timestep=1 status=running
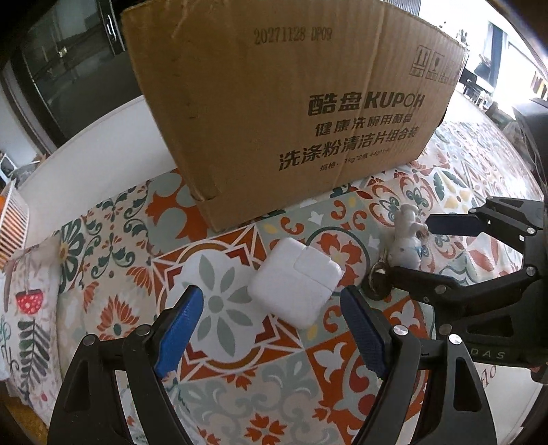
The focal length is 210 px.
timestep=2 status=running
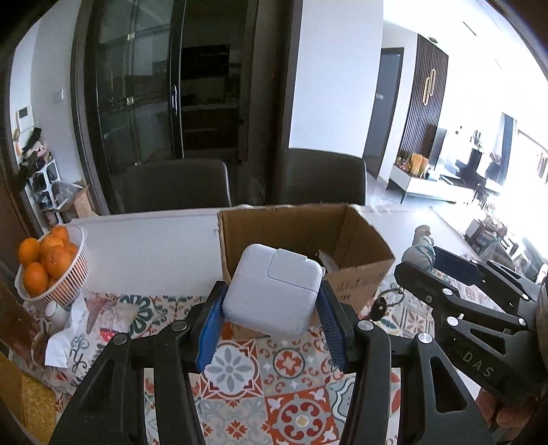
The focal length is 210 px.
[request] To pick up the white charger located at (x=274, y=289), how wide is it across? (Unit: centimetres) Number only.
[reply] 4.3
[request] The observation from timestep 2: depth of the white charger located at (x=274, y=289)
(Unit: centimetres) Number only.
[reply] 10.0
